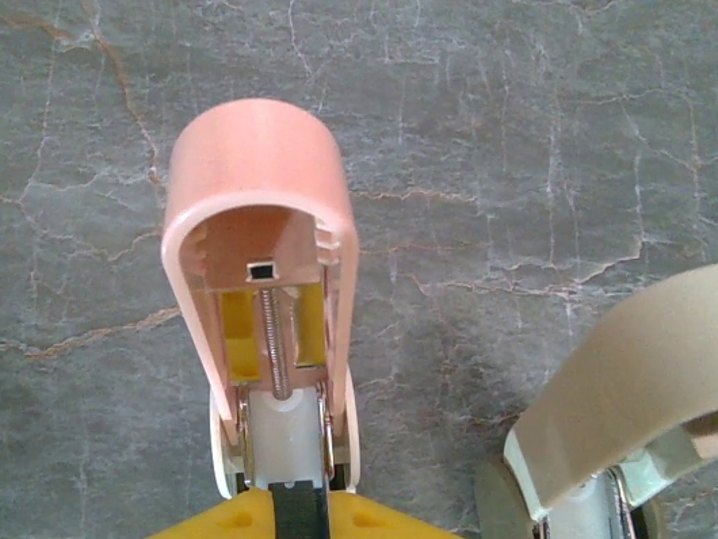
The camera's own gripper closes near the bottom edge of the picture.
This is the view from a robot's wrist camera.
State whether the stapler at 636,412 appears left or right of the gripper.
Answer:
Right.
